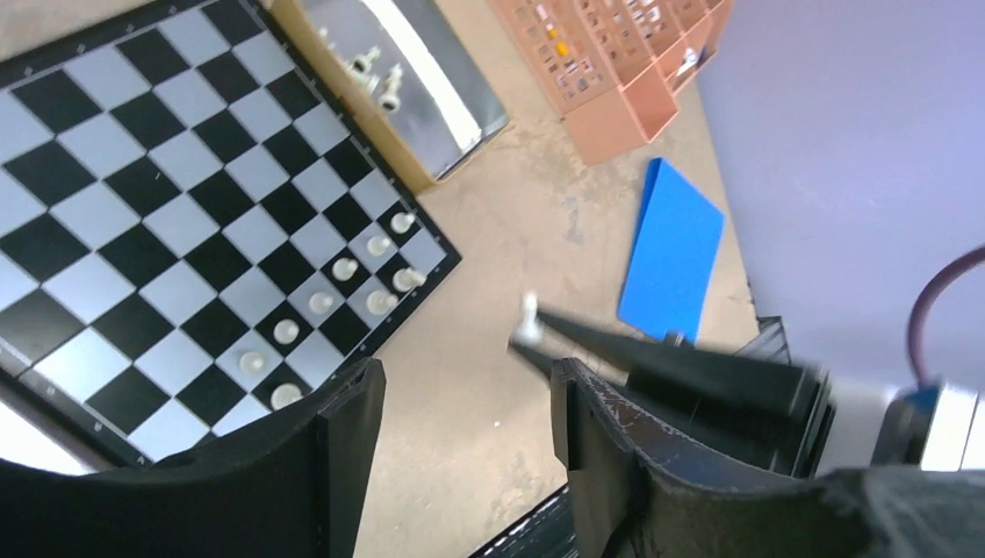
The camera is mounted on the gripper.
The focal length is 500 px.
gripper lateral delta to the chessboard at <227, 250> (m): 0.18 to the left
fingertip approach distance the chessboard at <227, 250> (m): 0.17
